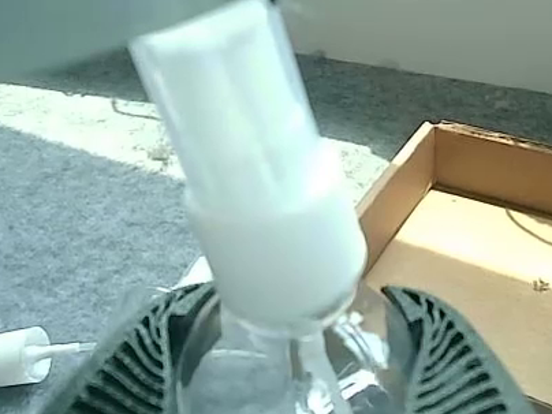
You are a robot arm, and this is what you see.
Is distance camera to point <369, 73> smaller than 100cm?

yep

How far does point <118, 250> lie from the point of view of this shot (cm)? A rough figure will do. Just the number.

34

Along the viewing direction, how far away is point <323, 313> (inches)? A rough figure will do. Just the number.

4

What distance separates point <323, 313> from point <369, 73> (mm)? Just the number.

403

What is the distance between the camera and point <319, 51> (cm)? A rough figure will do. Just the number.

51

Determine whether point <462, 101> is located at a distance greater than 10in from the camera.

yep

